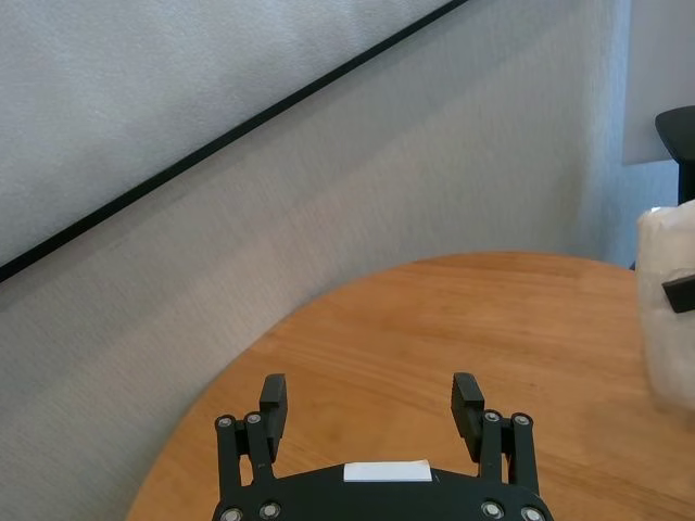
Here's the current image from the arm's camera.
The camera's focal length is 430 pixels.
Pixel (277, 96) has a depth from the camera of 47.9 cm.
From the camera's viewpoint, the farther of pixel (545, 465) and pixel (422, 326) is pixel (422, 326).
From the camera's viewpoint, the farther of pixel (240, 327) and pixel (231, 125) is pixel (240, 327).
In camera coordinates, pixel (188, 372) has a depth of 52.2 cm.
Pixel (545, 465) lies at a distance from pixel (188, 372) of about 39.9 cm.
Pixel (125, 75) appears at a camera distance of 38.7 cm.
